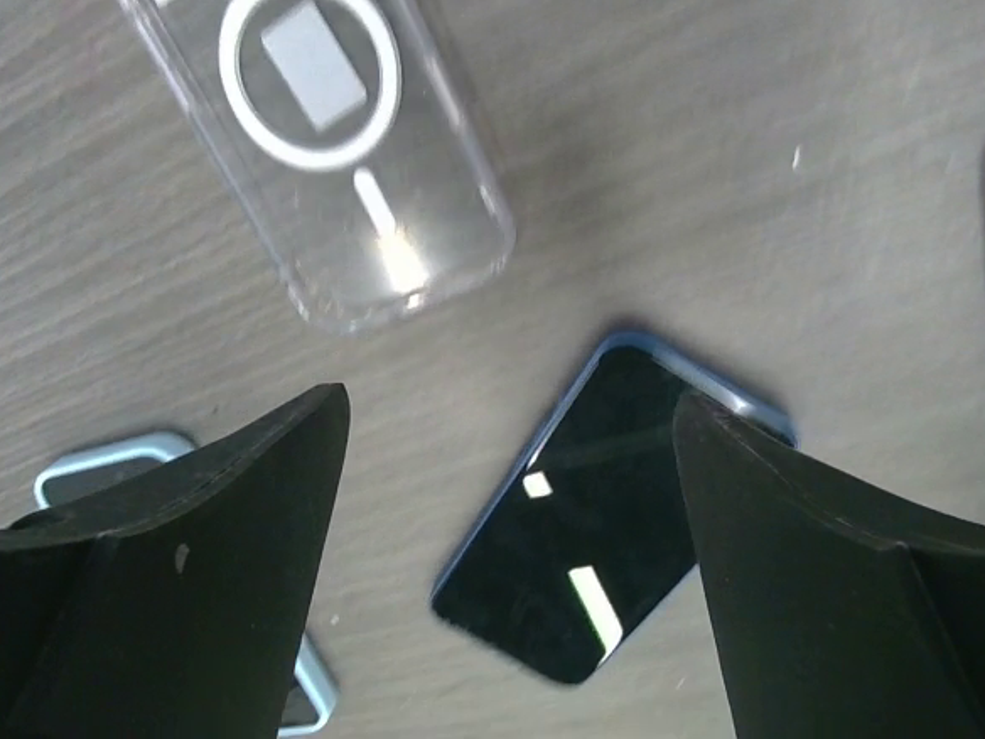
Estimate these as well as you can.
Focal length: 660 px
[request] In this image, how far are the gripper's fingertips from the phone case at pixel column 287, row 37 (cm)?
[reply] 12.8
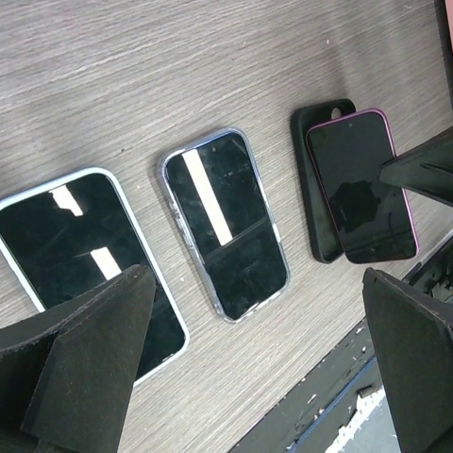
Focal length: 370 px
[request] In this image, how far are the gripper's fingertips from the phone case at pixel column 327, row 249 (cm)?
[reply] 22.9
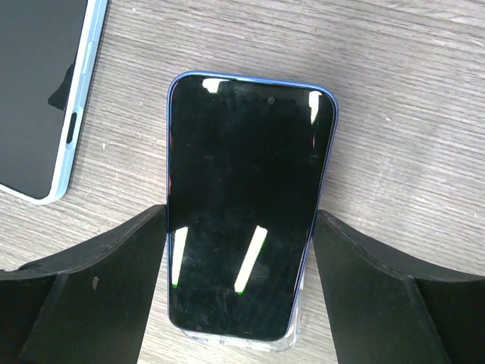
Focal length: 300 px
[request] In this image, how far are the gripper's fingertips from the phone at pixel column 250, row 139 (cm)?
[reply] 4.1
